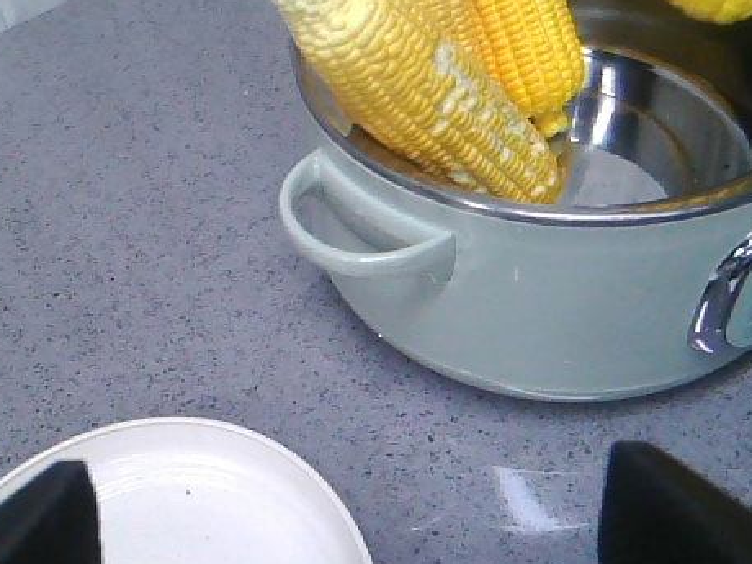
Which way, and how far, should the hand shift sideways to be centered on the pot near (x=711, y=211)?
Right: 12.1 cm.
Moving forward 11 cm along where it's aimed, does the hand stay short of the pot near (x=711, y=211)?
Yes.
